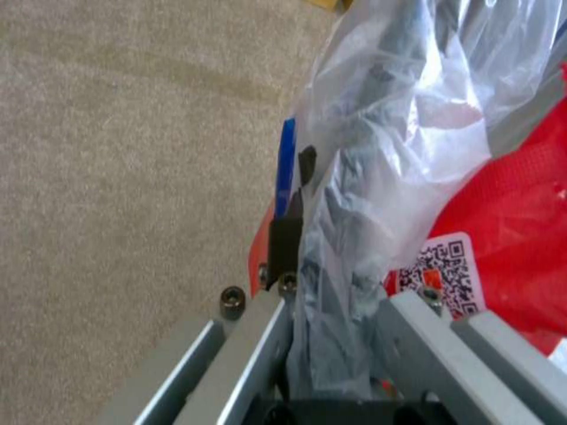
the wrapper seen at <507, 236> distance from viewpoint	12 cm.
farther from viewpoint the spot at pixel <143, 118> vs the spot at pixel <55, 142>	The spot at pixel <143, 118>.
depth to the spot at pixel <36, 134>	36 cm.
nearest to cam (the spot at pixel <143, 176>|the spot at pixel <42, 202>)	The spot at pixel <42, 202>.
deeper of the spot at pixel <62, 21> and the spot at pixel <308, 147>	The spot at pixel <62, 21>.
point-to-point distance the spot at pixel <55, 142>–the wrapper seen at <507, 236>	47 cm.
distance between the spot at pixel <42, 202> and the spot at pixel <143, 118>	15 cm.
the spot at pixel <62, 21>–the spot at pixel <308, 147> distance	46 cm.
